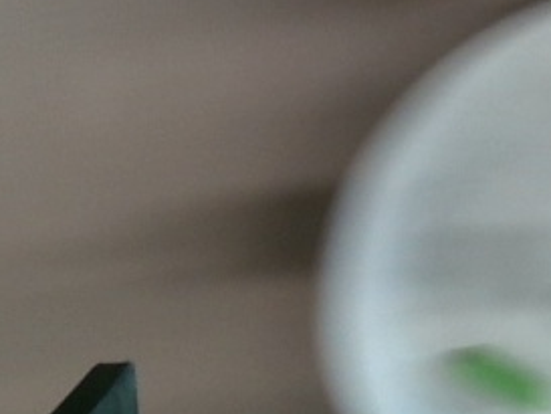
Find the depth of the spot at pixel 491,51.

20.0cm.

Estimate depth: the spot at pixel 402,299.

24.4cm.

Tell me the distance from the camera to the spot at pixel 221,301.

26.5cm.

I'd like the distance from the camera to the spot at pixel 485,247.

23.6cm.

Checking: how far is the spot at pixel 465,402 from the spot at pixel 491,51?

11.9cm.

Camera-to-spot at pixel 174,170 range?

24.9cm.

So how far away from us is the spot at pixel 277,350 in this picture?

26.8cm.

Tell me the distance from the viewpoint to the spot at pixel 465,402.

25.7cm.

